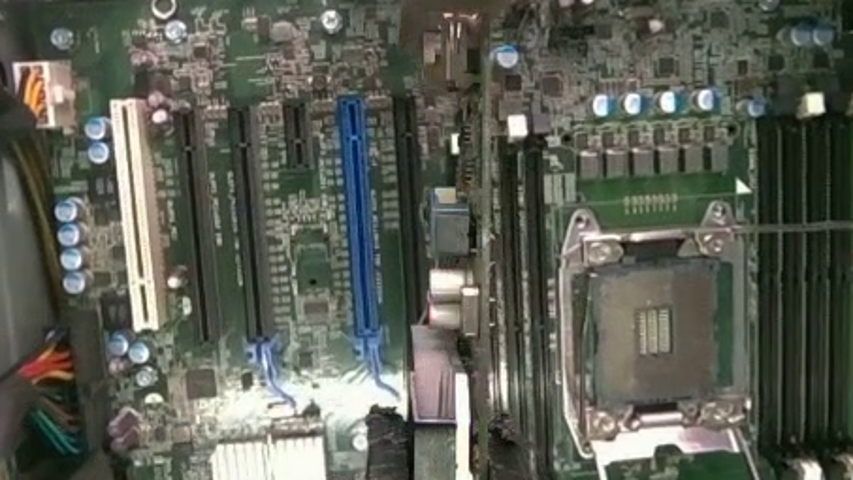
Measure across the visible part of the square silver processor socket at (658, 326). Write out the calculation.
Real size ~ 7.8 cm
Opposite edges: (557, 334), (743, 321)
Size in pixels = sqrt((743 - 557)**2 + (334 - 321)**2) = 186 px
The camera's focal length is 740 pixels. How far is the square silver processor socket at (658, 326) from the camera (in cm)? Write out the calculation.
Distance = focal length * real size / size in pixels = 740 * 7.8 / 186 = 31.0 cm
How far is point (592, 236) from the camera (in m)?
0.291
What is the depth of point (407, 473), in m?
0.128
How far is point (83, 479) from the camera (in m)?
0.252
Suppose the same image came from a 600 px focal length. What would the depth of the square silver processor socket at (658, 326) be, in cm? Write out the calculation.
Distance = focal length * real size / size in pixels = 600 * 7.8 / 186 = 25.2 cm
